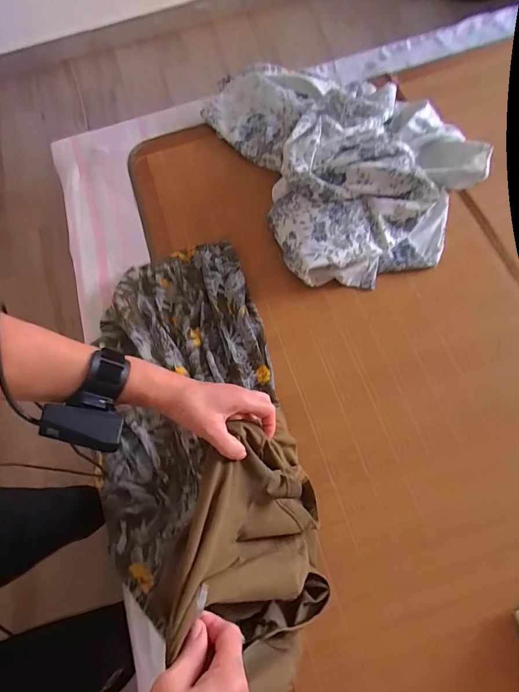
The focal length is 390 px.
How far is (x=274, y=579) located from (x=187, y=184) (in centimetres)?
92.0

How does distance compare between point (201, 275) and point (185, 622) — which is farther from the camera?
point (201, 275)

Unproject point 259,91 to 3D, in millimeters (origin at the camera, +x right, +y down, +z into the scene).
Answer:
(1, -647, 990)

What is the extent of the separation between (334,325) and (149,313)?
399mm

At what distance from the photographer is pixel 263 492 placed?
0.441 meters

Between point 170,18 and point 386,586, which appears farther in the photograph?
point 170,18

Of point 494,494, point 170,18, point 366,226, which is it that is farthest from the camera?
point 170,18

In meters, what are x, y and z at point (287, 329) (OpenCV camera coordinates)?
(0.060, -0.036, 0.844)

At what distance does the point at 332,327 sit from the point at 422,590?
1.611 feet

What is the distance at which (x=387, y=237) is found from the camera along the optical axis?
796 millimetres

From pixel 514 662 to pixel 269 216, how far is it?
2.992ft

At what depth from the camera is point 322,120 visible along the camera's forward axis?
833 mm

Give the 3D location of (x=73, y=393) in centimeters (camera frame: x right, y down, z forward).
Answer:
(-17.2, 4.4, 36.0)

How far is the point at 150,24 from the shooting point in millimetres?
1931

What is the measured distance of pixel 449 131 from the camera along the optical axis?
36.82 inches

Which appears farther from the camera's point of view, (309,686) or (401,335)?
(401,335)

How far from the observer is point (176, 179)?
3.324 ft

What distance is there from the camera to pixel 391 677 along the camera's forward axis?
589 mm

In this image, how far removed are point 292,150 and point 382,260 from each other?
300 millimetres

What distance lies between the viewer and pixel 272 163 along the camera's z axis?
3.154 feet

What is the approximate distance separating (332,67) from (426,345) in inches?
33.03

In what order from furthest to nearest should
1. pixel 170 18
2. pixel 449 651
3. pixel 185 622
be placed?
pixel 170 18 → pixel 449 651 → pixel 185 622

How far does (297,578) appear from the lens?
0.436m
